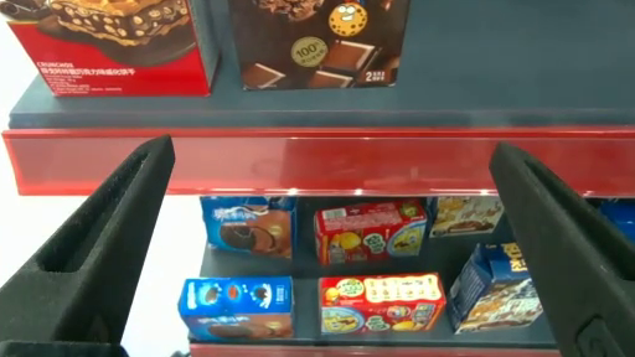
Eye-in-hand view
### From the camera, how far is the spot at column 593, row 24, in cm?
28.4 cm

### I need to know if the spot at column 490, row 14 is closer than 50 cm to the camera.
yep

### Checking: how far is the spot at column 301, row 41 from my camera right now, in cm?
21.3 cm

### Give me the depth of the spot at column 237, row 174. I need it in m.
0.234 m

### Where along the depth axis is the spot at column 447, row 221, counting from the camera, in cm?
59.7 cm

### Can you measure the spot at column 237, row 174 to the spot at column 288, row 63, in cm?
6.9 cm

